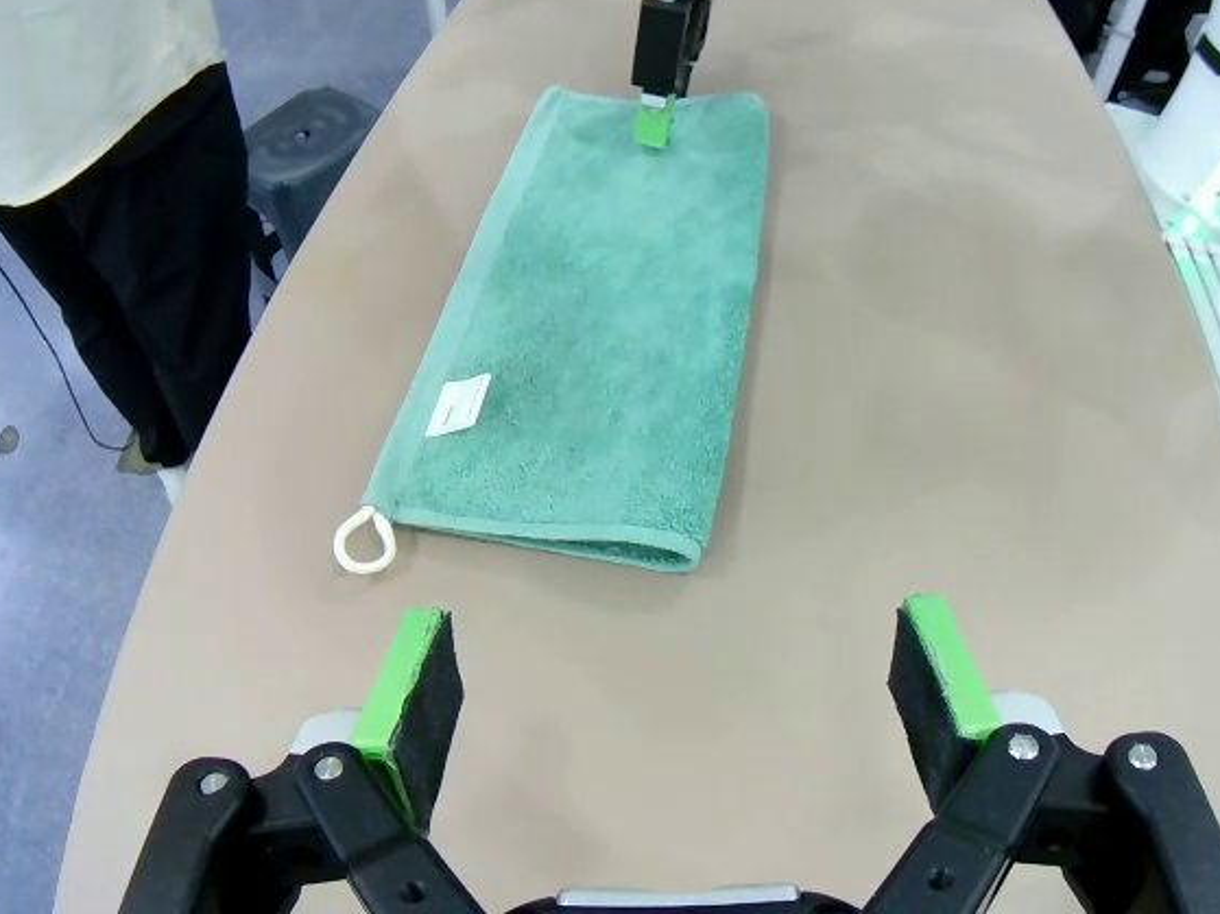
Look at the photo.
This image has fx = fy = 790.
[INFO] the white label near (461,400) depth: 0.395 m
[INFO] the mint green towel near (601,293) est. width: 0.170 m
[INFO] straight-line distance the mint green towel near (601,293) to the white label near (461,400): 0.099 m
